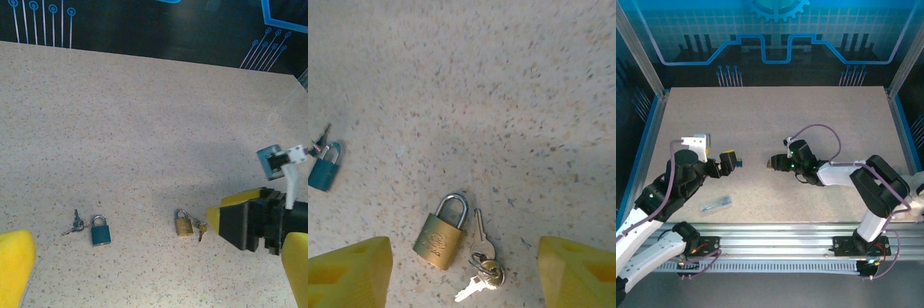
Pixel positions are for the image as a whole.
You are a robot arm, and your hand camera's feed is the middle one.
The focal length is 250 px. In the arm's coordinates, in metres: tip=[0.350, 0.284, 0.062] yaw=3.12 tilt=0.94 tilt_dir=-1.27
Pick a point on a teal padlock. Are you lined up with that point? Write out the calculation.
Teal padlock: pixel (323, 171)
Where the gripper would land if lowered straight down: (502, 255)
Offset right in the image ≈ -0.144 m
Offset up in the image ≈ 0.067 m
Image right, in the arm's axes = (cos(yaw), sin(yaw)) = (cos(3.12), sin(3.12)) = (-1.000, 0.022)
Image up, in the arm's axes = (-sin(yaw), cos(yaw)) = (-0.022, -1.000)
Move = offset right × image right + offset up × image up = -0.144 × (-1.000, 0.022) + 0.067 × (-0.022, -1.000) = (0.143, -0.070) m
New position = tip + move = (0.350, 0.284) + (0.143, -0.070) = (0.493, 0.214) m
Distance to move = √(0.143² + (-0.070)²) = 0.159 m
Lined up (within 0.02 m)? 0.159 ≥ 0.02, so no
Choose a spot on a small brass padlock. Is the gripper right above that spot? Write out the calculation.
Small brass padlock: pixel (441, 234)
Where the gripper would land if lowered straight down: (502, 255)
Offset right in the image ≈ -0.032 m
Offset up in the image ≈ 0.011 m
Image right, in the arm's axes = (cos(yaw), sin(yaw)) = (cos(3.12), sin(3.12)) = (-1.000, 0.022)
Image up, in the arm's axes = (-sin(yaw), cos(yaw)) = (-0.022, -1.000)
Move = offset right × image right + offset up × image up = -0.032 × (-1.000, 0.022) + 0.011 × (-0.022, -1.000) = (0.032, -0.012) m
New position = tip + move = (0.350, 0.284) + (0.032, -0.012) = (0.382, 0.272) m
Distance to move = √(0.032² + (-0.012)²) = 0.034 m
Lined up (within 0.02 m)? 0.034 ≥ 0.02, so no
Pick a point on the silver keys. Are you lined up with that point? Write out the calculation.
Silver keys: pixel (480, 263)
Where the gripper would land if lowered straight down: (502, 255)
Offset right in the image ≈ -0.013 m
Offset up in the image ≈ -0.004 m
Image right, in the arm's axes = (cos(yaw), sin(yaw)) = (cos(3.12), sin(3.12)) = (-1.000, 0.022)
Image up, in the arm's axes = (-sin(yaw), cos(yaw)) = (-0.022, -1.000)
Move = offset right × image right + offset up × image up = -0.013 × (-1.000, 0.022) + (-0.004) × (-0.022, -1.000) = (0.013, 0.004) m
New position = tip + move = (0.350, 0.284) + (0.013, 0.004) = (0.363, 0.288) m
Distance to move = √(0.013² + 0.004²) = 0.014 m
Lined up (within 0.02 m)? 0.014 < 0.02, so yes
